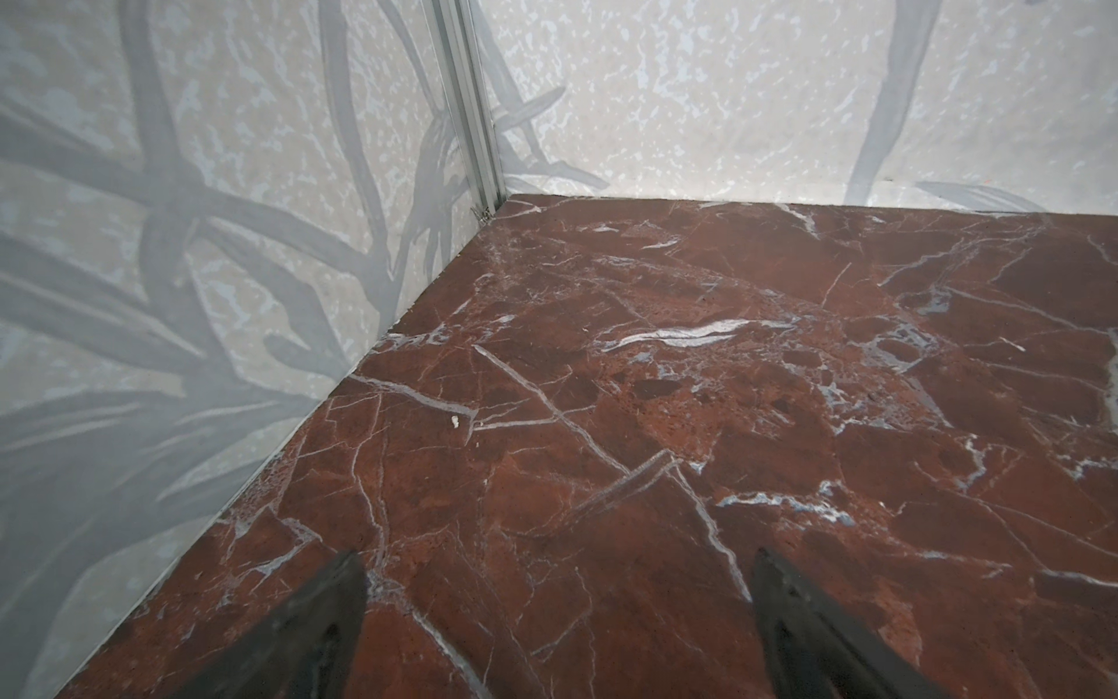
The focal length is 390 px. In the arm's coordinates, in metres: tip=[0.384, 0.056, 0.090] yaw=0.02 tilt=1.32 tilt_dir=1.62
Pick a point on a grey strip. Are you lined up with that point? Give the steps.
Grey strip: at (914, 23)
Going straight down, the gripper lands at: (580, 667)
Offset right in the picture ≈ 0.280 m
Offset up in the picture ≈ 0.331 m
Picture right, in the arm's axes = (cos(yaw), sin(yaw)) = (cos(0.02), sin(0.02)) = (1.000, 0.020)
Picture up, in the arm's axes = (-sin(yaw), cos(yaw)) = (-0.020, 1.000)
Move = offset right × picture right + offset up × picture up = 0.280 × (1.000, 0.020) + 0.331 × (-0.020, 1.000) = (0.273, 0.337) m
New position = tip + move = (0.384, 0.056) + (0.273, 0.337) = (0.657, 0.393) m
Length of the move = √(0.273² + 0.337²) = 0.434 m
Lined up (within 0.02 m)? 0.434 ≥ 0.02, so no
